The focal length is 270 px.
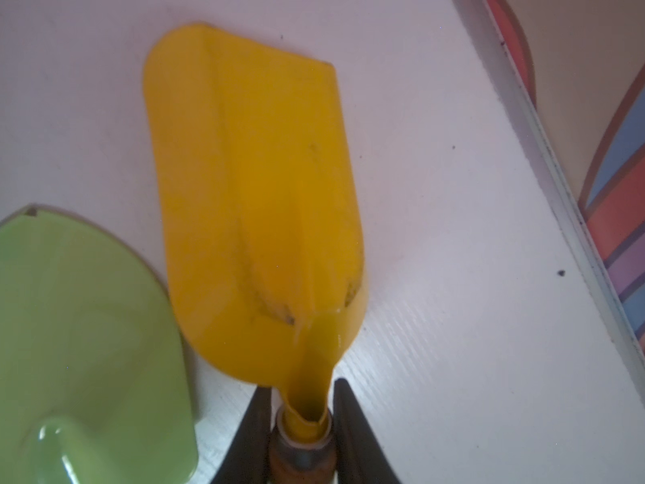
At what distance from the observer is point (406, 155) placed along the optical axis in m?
0.11

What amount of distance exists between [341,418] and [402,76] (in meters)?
0.12

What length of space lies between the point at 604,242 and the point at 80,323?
0.23 meters

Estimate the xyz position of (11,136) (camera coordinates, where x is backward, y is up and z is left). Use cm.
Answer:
(-7.7, 3.1, 9.8)

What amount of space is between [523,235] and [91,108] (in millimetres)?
180

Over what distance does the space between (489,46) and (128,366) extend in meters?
0.18

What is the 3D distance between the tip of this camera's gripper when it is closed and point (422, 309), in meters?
0.06

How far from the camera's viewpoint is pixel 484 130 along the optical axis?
12.4cm

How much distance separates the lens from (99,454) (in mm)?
80

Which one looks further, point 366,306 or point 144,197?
point 366,306

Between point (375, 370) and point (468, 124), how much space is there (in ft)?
0.35

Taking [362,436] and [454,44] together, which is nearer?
[362,436]

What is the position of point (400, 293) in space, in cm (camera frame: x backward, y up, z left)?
(-11.8, -2.0, -3.2)

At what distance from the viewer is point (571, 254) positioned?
14.3 centimetres

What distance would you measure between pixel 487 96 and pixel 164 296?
152mm

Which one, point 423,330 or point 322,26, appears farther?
point 423,330

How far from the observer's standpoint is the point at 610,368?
0.16 meters

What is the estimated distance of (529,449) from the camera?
145 millimetres

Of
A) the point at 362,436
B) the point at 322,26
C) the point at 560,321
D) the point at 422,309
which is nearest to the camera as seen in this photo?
the point at 362,436

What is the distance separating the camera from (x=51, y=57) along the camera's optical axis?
7.8 cm

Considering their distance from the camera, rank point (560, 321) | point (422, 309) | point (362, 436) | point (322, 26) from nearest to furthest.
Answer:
1. point (362, 436)
2. point (322, 26)
3. point (422, 309)
4. point (560, 321)

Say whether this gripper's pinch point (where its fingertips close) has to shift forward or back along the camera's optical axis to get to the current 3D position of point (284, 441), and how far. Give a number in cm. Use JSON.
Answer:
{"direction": "back", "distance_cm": 2.8}

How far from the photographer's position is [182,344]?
0.315 ft

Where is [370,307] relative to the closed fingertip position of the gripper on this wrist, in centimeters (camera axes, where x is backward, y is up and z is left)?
(-2.0, 2.5, -2.7)

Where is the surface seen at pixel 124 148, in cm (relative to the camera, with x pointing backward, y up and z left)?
(-8.6, 2.9, 6.7)

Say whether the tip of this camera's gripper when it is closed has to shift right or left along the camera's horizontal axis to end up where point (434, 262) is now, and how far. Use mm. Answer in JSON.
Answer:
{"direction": "right", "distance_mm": 55}

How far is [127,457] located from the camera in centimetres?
8.4
